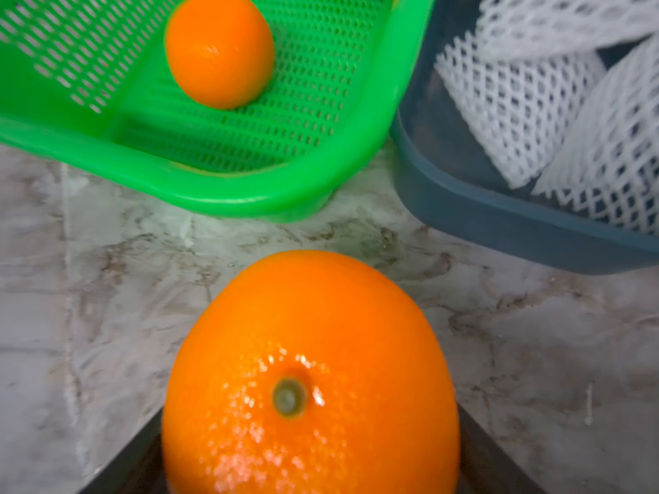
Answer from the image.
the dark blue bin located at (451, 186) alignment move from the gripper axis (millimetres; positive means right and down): (57, -50)
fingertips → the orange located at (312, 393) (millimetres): 43
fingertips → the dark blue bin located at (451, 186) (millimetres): 93
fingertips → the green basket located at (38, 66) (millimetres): 264
